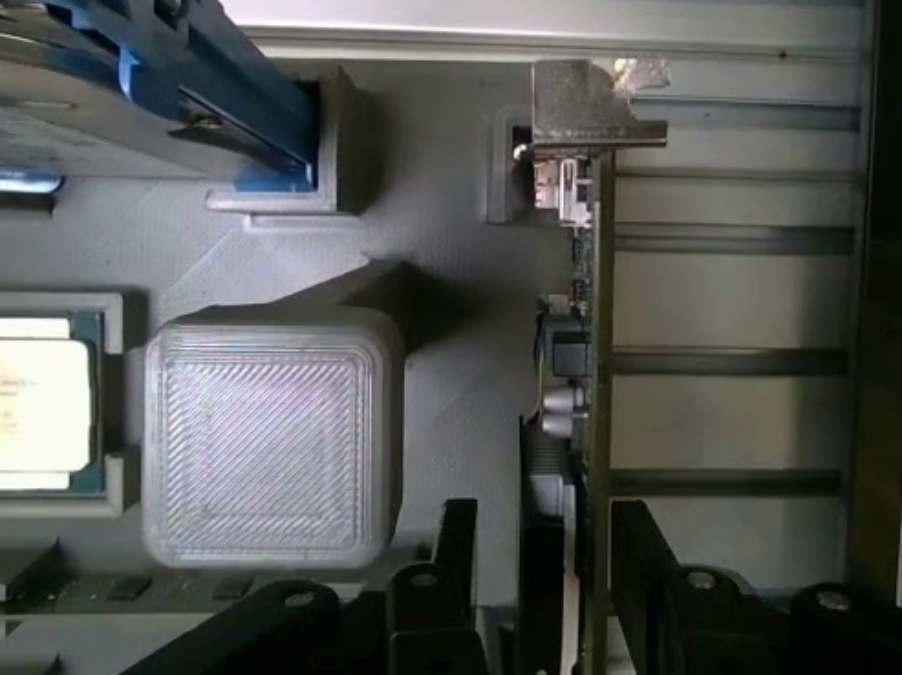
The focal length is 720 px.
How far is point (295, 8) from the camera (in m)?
0.224
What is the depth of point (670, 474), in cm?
23.2
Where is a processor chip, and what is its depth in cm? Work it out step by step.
Pixel: (11, 396)
Edges: (15, 339), (15, 471)
Apparent size = 471 - 339 = 132 px
Physical size: about 3.7 cm
Depth = focal length * physical size / apparent size = 720 * 3.7 / 132 = 20.2 cm
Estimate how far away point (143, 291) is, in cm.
21.6
